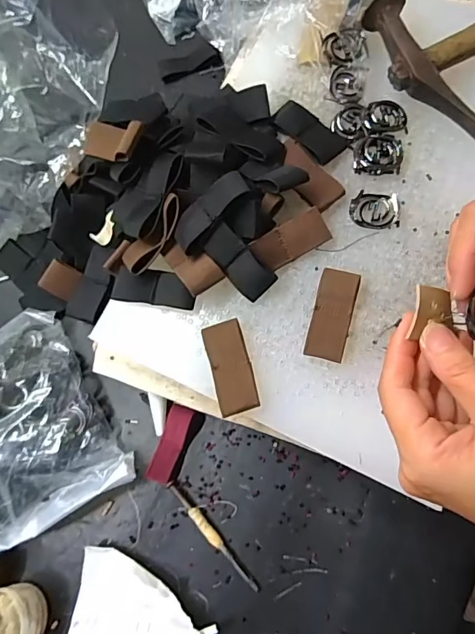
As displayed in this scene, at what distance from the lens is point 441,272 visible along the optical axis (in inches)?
11.26

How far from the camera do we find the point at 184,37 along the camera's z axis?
44.5 centimetres

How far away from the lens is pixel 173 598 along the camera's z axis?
31.4 centimetres

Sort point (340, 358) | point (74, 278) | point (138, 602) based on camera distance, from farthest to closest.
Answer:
point (74, 278), point (138, 602), point (340, 358)

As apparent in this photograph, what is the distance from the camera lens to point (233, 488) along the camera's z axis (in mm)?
331

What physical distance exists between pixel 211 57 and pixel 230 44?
4.7 centimetres

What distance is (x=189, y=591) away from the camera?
32.1cm

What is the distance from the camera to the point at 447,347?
20.4 cm

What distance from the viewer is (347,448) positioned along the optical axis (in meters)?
0.273

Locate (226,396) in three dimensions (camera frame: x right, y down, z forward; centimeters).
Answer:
(-0.3, 5.2, 29.2)

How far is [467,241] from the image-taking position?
0.645 ft

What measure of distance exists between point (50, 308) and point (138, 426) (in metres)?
0.121

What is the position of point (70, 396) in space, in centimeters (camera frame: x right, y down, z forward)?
(-11.8, 6.0, 35.7)

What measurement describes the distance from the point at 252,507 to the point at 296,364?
0.113 meters

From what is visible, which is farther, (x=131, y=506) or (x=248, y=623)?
(x=131, y=506)

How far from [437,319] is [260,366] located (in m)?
0.124

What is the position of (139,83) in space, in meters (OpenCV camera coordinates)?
(-0.085, -0.219, 0.439)

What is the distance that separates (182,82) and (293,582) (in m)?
0.431

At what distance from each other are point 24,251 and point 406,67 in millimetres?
342

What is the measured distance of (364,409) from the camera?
27.6 cm

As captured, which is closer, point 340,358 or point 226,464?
point 340,358

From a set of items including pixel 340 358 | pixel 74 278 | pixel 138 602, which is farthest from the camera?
pixel 74 278

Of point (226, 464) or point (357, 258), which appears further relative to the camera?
point (226, 464)
